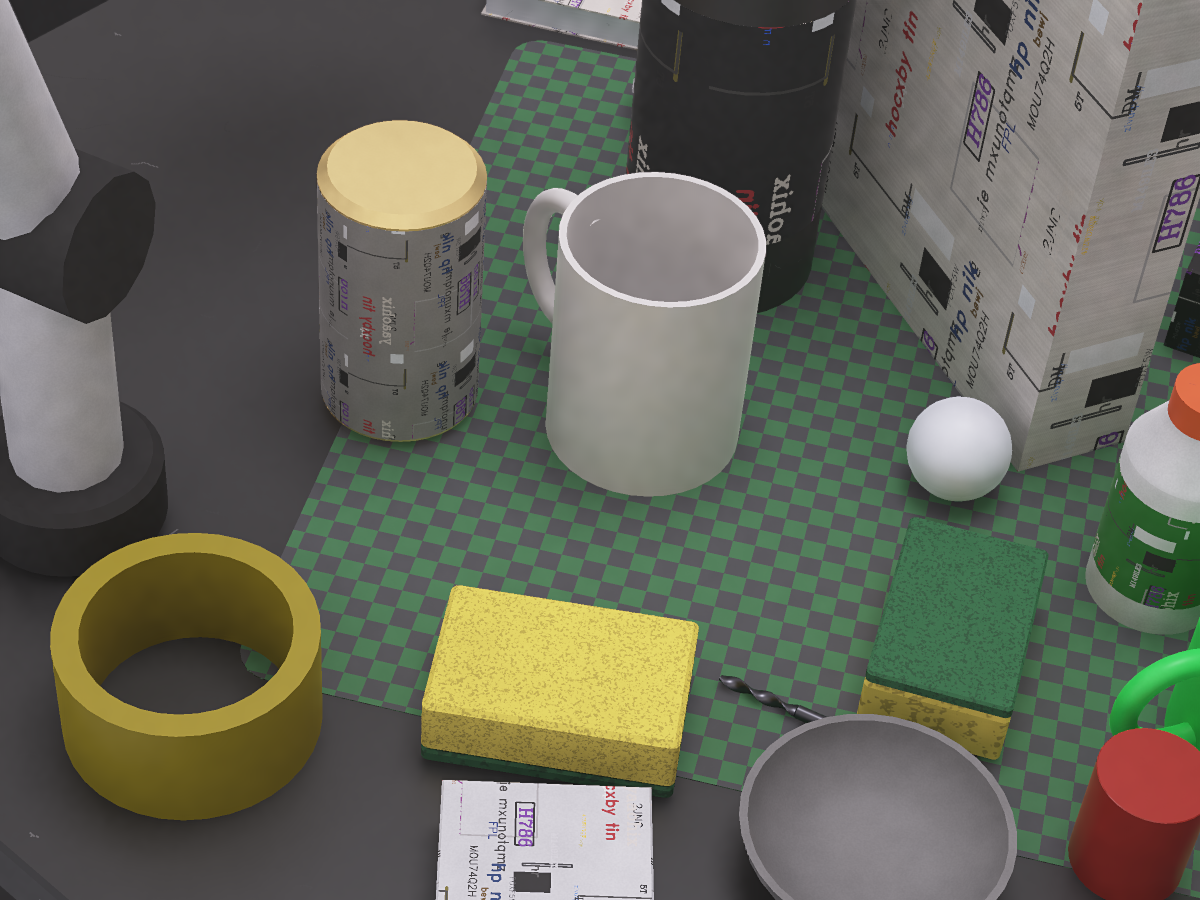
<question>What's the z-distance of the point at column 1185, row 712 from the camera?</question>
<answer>Maybe 0.913 meters.</answer>
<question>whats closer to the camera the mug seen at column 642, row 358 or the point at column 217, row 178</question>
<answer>It's the mug seen at column 642, row 358.</answer>
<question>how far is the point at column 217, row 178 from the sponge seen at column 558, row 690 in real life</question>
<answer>They're about 0.360 meters apart.</answer>
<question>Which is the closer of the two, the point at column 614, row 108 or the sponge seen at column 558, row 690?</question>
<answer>The sponge seen at column 558, row 690, by the look of it.</answer>
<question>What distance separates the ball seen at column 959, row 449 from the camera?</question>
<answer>That's 0.987 meters.</answer>
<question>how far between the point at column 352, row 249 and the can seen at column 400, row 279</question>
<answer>That's roughly 0.022 meters.</answer>
